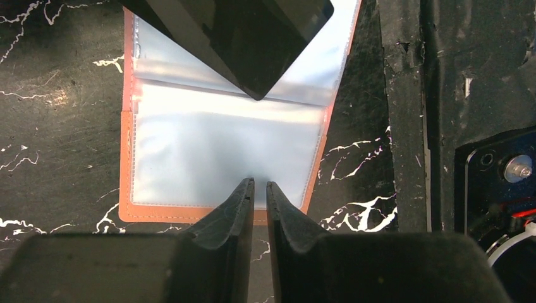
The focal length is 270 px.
**Question:** Estimate the left/right move needed to align the gripper with the card holder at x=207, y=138. Use m.
**Answer:** 0.026 to the left

**Question:** Say the depth of the card holder. Use m. Number only.
**Answer:** 0.141

